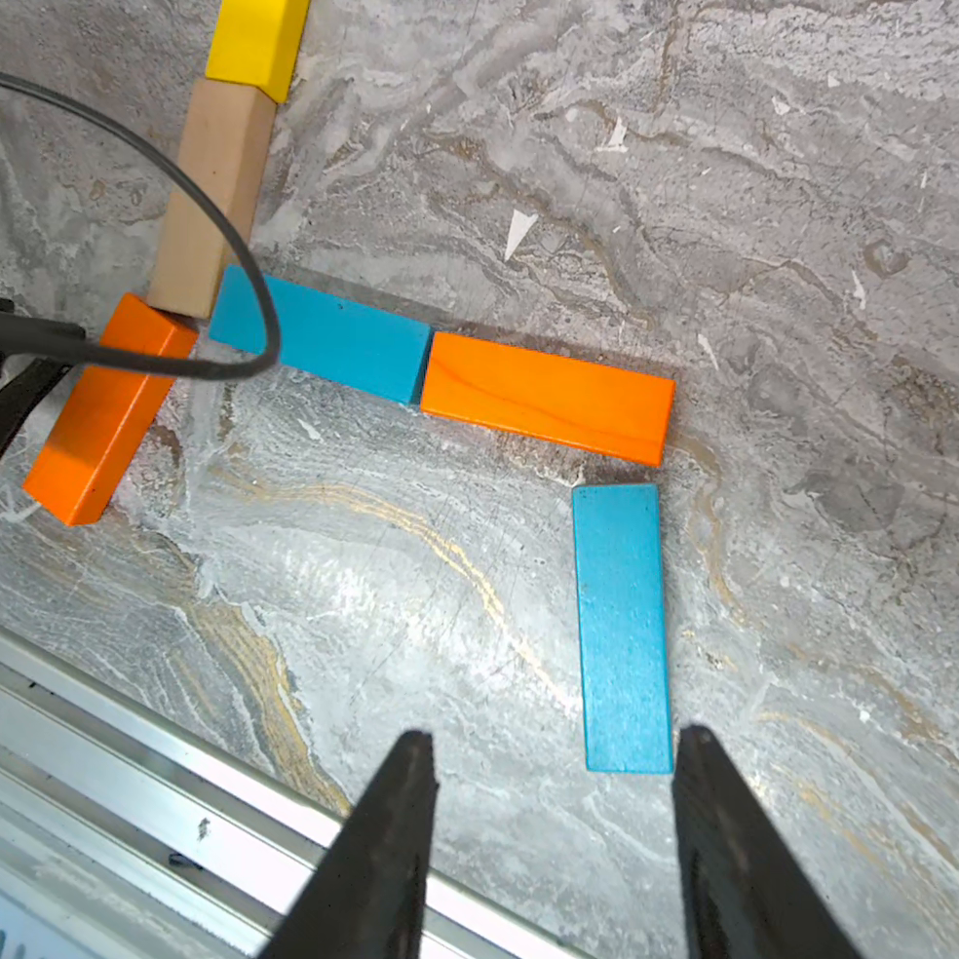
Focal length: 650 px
Please estimate how far the blue leg at (621, 628) lies ahead of the gripper tips along its pointing axis. Measure in cm. Leave out the unit.
=> 10.6
Are the gripper and the blue leg at (621, 628) aligned to within 4cm?
=> No.
What about the orange block at (107, 412), within 12cm of the jaw tips?
=> No.
